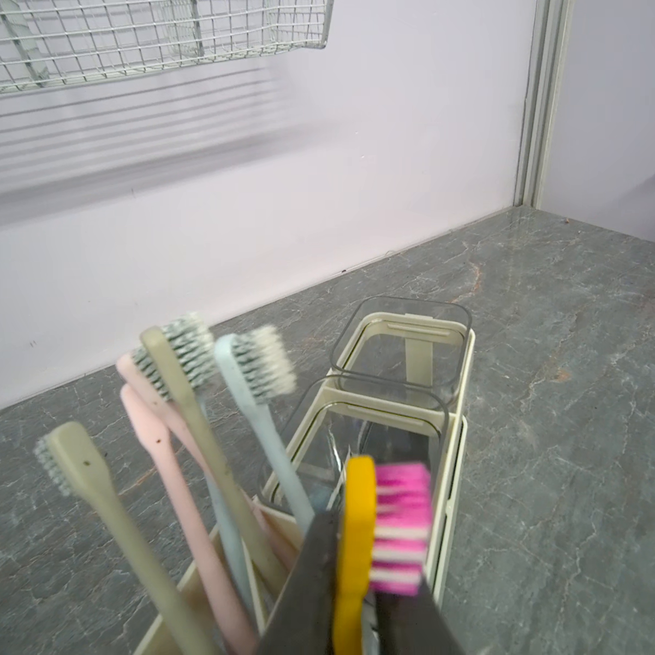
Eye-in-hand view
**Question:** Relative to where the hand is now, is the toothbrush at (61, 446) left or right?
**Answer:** The toothbrush at (61, 446)? left.

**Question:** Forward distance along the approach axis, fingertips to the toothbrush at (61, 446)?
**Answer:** Looks like 0.017 metres.

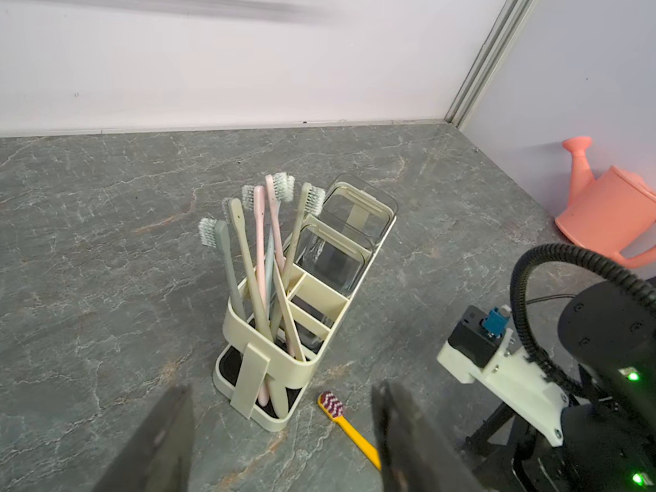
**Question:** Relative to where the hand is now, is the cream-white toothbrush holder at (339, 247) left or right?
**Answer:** The cream-white toothbrush holder at (339, 247)? right.

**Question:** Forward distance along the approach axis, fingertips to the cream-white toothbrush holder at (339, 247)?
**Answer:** Looks like 0.268 metres.

